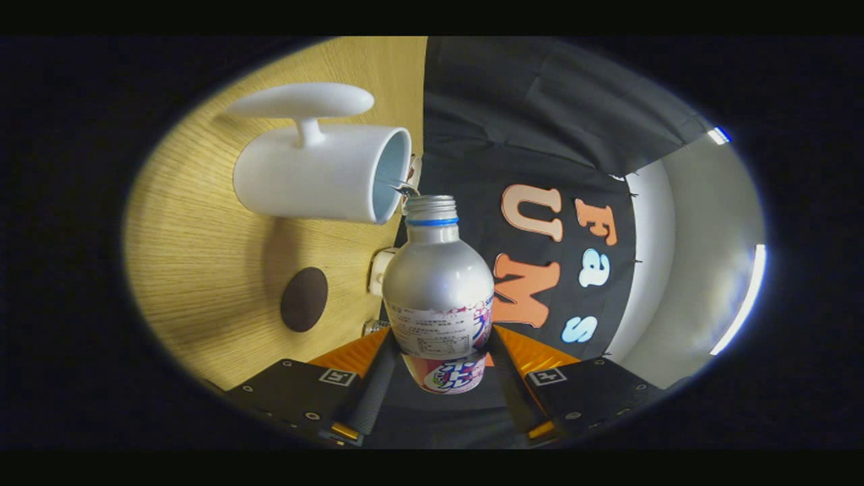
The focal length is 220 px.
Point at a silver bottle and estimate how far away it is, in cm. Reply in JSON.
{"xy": [439, 277], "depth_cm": 10.0}
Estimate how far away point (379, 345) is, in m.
0.114
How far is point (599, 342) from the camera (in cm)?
82.3
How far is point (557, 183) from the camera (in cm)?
81.7
